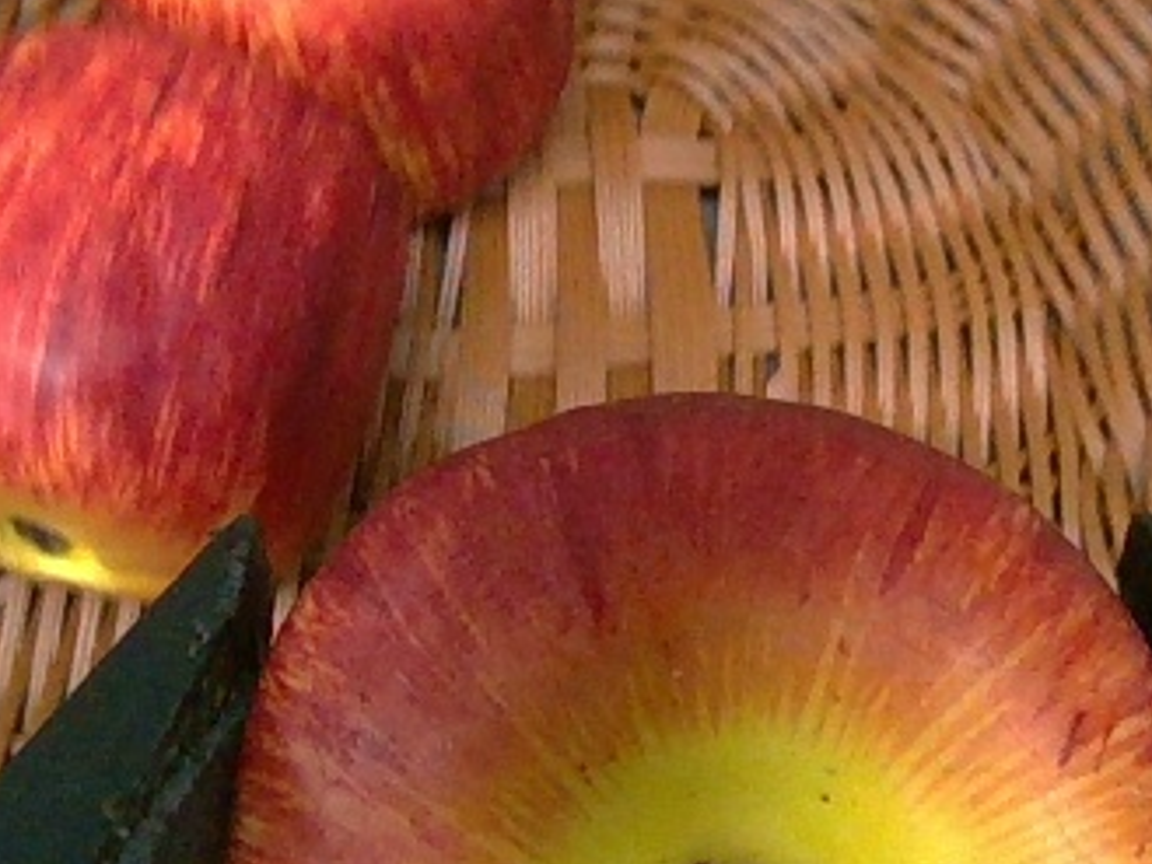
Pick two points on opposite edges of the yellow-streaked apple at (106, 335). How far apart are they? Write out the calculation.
Real size ≈ 7.1 cm
Opposite edges: (31, 572), (202, 39)
Size in the image = √((202 − 31)² + (572 − 39)²) = 560 px
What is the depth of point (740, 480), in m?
0.08
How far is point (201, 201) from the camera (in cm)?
15.4
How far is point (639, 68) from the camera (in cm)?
24.8
